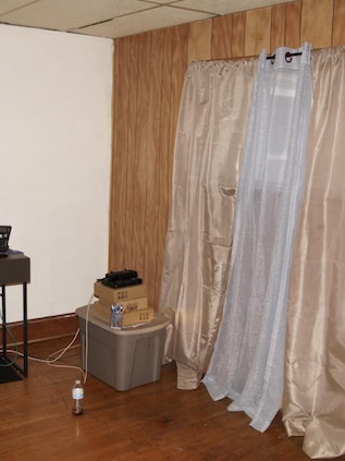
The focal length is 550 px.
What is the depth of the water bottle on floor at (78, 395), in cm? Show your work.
Edge pixels: (77, 379), (77, 415)
Real span ≈ 20.7 cm
Apparent span = 415 − 379 = 36 px
Distance = focal length × real span / apparent span = 550 × 20.7 / 36 = 316.2 cm
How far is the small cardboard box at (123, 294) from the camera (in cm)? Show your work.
Edge pixels: (93, 293), (147, 293)
Real span ≈ 34.8 cm
Apparent span = 147 − 93 = 54 px
Distance = focal length × real span / apparent span = 550 × 34.8 / 54 = 354.4 cm
